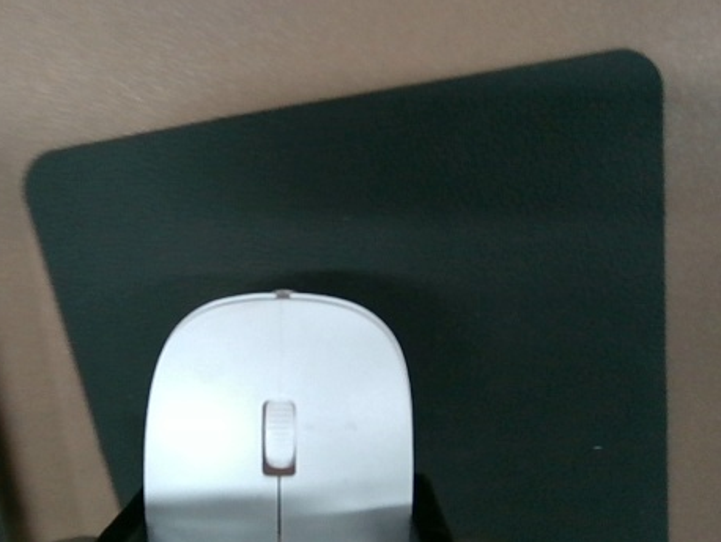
**Guess how far the mouse @ (279,460) is from the lens.**
Approximately 12.3 cm

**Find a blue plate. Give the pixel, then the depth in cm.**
No blue plate in view

